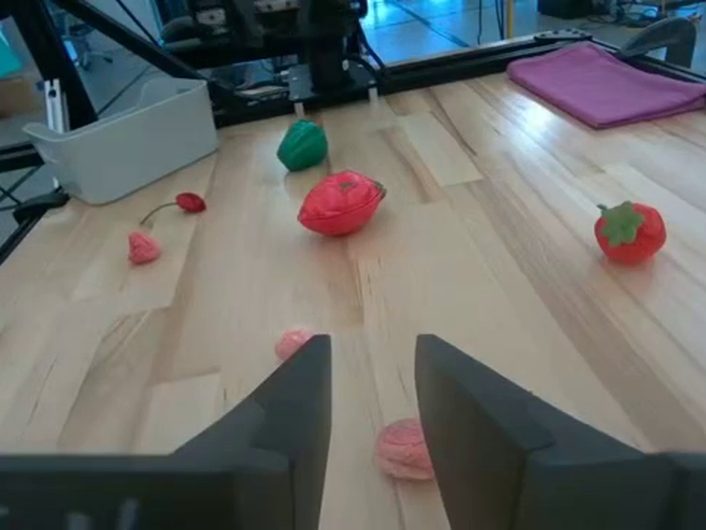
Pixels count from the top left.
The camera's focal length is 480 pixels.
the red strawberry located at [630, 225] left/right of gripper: right
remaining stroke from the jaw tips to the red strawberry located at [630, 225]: 7.2 inches
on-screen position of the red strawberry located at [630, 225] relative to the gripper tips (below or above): above
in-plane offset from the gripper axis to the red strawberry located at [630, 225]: right: 6.6 inches, then down: 0.9 inches
